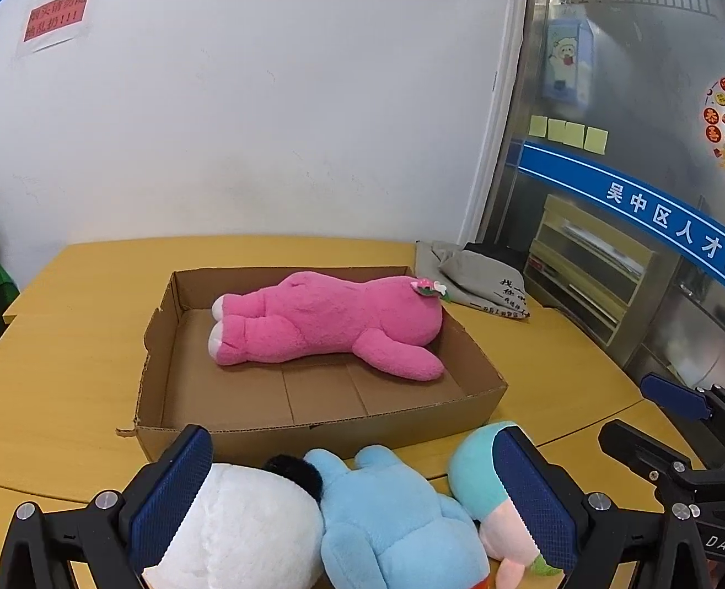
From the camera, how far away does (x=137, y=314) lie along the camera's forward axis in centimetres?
55.2

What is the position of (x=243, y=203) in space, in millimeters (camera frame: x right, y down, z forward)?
(-344, -274, 931)

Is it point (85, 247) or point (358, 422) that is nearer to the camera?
point (358, 422)

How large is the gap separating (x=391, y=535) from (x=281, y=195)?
3.005 feet

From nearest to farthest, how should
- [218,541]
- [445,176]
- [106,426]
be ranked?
[218,541], [106,426], [445,176]

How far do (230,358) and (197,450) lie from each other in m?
0.373

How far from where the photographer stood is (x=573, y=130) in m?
0.818

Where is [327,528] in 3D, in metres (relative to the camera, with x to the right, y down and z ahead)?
(-0.026, 0.181, 0.218)

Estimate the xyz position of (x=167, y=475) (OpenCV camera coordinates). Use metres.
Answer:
(-0.054, 0.049, 0.073)

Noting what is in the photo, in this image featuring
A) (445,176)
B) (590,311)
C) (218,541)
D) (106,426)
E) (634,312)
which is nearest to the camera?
(218,541)

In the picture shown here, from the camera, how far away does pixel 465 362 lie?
50.5 centimetres

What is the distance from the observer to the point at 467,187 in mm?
1118

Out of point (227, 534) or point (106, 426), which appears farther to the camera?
point (106, 426)

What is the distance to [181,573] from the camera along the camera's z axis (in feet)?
0.468

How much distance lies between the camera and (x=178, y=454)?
82 mm

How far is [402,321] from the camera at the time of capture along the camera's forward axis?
50.7cm

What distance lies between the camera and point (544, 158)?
3.119 ft

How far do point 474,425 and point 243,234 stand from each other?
83.2 cm

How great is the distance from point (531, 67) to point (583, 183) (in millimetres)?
482

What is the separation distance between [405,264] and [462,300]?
22.7 centimetres

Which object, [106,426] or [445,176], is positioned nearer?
[106,426]

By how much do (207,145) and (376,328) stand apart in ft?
2.363

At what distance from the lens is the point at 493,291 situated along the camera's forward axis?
0.824 m
